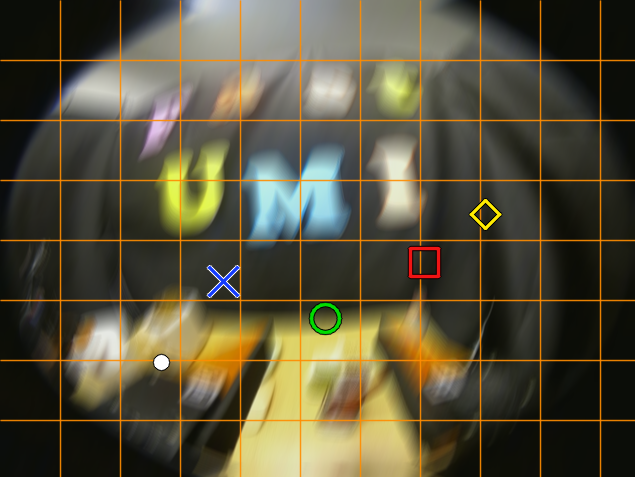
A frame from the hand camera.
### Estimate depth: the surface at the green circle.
The depth is 79.9 cm.

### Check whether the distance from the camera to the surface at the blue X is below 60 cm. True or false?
false

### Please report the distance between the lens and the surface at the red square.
It's 73.4 cm away.

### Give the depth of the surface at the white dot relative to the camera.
Depth: 43.0 cm.

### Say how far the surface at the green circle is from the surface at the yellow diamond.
Just about 79.6 cm.

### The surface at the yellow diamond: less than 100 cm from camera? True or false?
true

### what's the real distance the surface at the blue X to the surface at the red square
I get 78.9 cm.

